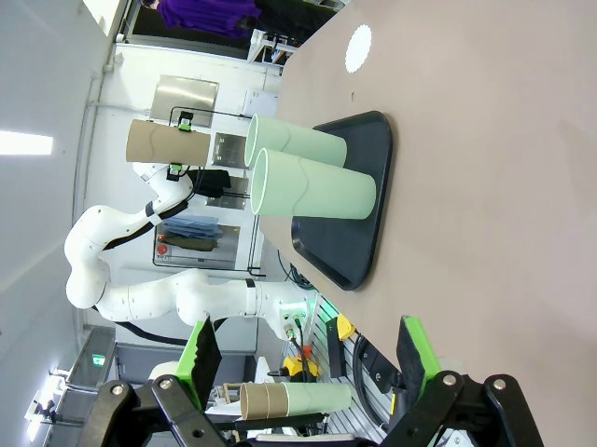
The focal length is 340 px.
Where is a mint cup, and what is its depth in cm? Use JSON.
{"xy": [272, 134], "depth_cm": 49.0}
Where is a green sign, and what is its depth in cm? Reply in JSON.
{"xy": [98, 358], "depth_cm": 373.9}
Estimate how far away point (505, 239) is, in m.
0.251
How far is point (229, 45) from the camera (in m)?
3.977
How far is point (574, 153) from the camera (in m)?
0.187
